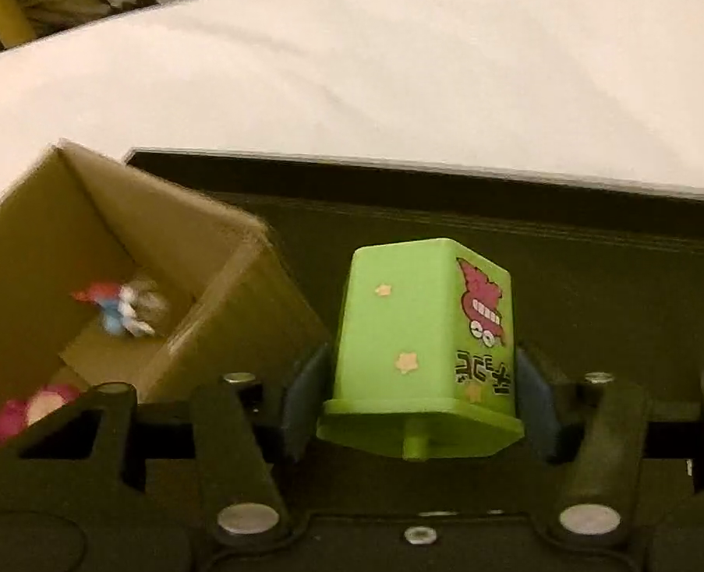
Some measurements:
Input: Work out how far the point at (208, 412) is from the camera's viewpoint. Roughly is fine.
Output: 9 centimetres
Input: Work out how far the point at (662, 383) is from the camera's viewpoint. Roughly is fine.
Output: 20 centimetres
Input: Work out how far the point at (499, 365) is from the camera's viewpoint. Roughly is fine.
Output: 13 centimetres
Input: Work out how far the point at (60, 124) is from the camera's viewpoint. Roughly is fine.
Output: 46 centimetres
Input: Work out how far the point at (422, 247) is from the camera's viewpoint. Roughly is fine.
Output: 14 centimetres
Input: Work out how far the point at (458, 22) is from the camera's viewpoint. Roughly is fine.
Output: 36 centimetres
